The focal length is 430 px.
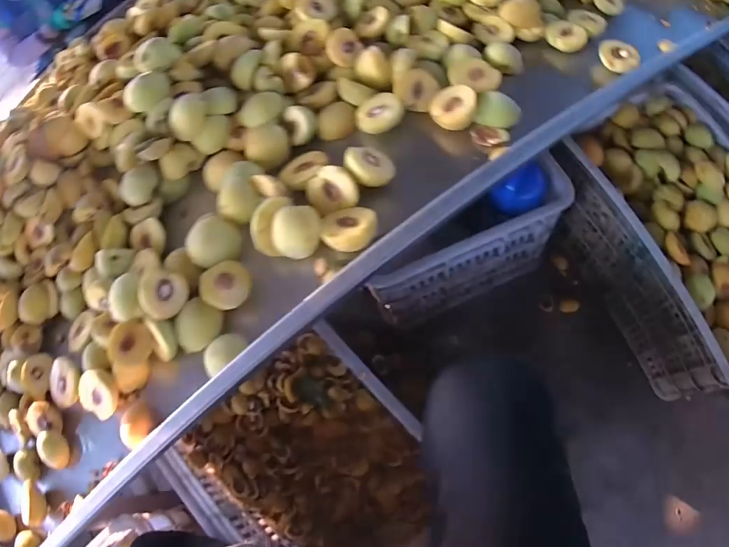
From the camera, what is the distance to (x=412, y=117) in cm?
55.5

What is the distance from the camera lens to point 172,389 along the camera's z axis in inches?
19.77

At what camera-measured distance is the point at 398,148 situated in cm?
56.6

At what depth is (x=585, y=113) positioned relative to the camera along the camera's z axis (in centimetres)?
46.5

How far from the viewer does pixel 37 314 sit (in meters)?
0.553

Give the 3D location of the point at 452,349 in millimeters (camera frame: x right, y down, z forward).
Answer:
(175, 149, 829)

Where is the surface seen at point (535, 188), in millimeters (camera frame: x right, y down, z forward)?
(257, -137, 612)

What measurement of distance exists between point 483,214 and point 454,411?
0.399 meters

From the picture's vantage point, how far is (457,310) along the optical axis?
0.821 m

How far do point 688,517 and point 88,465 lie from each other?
3.560ft

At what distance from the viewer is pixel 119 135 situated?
543 mm

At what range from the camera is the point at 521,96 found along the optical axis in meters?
0.608

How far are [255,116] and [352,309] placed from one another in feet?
1.387

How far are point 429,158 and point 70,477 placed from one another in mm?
692

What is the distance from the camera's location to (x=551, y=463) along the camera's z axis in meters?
0.352

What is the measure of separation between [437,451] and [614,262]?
539mm

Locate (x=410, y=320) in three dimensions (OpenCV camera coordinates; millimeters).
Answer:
(88, 90, 815)
